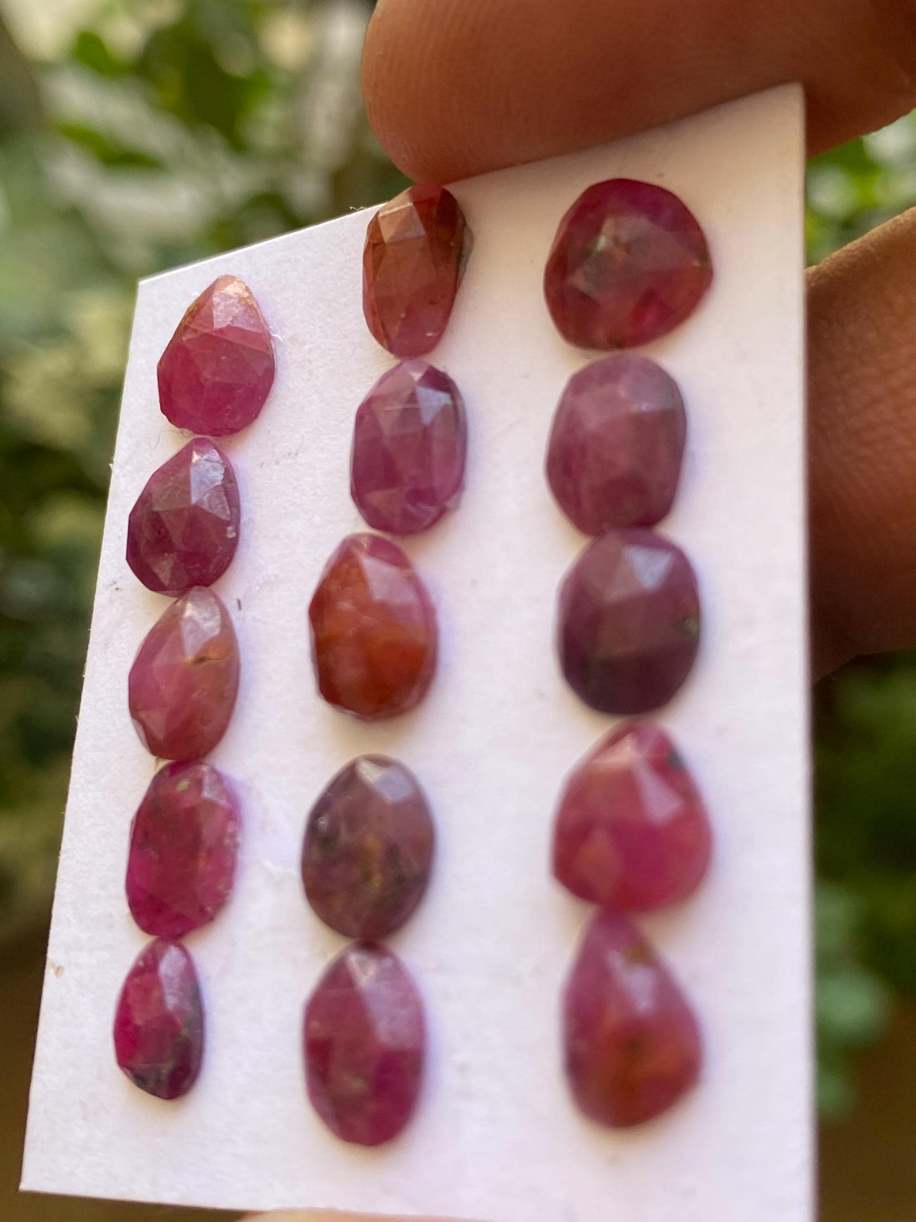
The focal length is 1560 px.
Let's figure out how wide the loose ruby gemstone at 627,1028 is. Answer in cm. Just the number.

0.6

what length is the loose ruby gemstone at 627,1028
Answer in cm. Just the number.

1.0

How much is the distance from the loose ruby gemstone at 627,1028 to the gem with dark inclusion at 628,621 (cm)? Just the number.

2.0

Estimate depth: the gem with dark inclusion at 628,621. Answer in cm. Just the number.

7.9

